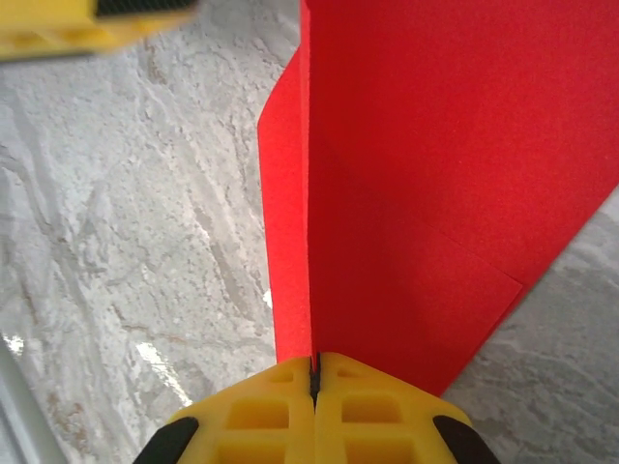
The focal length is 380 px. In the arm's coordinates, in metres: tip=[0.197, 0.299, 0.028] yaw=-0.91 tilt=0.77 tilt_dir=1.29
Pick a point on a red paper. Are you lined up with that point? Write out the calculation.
Red paper: pixel (455, 157)
Going straight down, the gripper lands at: (340, 364)
Error right in the picture ~ 0.035 m
Error up in the picture ~ 0.053 m
Picture right, in the arm's axes = (cos(yaw), sin(yaw)) = (cos(-0.91), sin(-0.91)) = (0.614, -0.790)
Picture up, in the arm's axes = (-sin(yaw), cos(yaw)) = (0.790, 0.614)
Move = error right * picture right + error up * picture up = 0.035 * (0.614, -0.790) + 0.053 * (0.790, 0.614) = (0.063, 0.005) m
New position = tip + move = (0.197, 0.299) + (0.063, 0.005) = (0.260, 0.304) m
Length of the move = sqrt(0.063**2 + 0.005**2) = 0.063 m
Lined up (within 0.02 m)? 0.063 >= 0.02, so no
